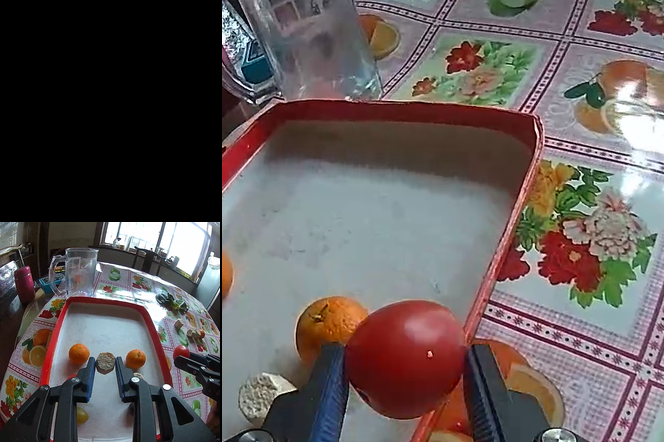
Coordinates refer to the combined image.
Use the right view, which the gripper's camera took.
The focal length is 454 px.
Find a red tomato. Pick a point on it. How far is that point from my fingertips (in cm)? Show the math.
Where the fingertips would meet: at (406, 362), depth ≈ 12.9 cm
Red tomato: at (406, 358), depth ≈ 10.8 cm
Forward = object depth − fingertip depth = 10.8 − 12.9 = -2.1 cm
Right of the fingertips ≈ 0.0 cm
Down from the fingertips ≈ -0.7 cm
Total distance = √(forward² + right² + down²) = √((-2.1)² + 0.0² + (-0.7)²) = 2.2 cm
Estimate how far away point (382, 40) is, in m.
0.391
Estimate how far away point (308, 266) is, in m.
0.244
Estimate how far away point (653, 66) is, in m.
0.281
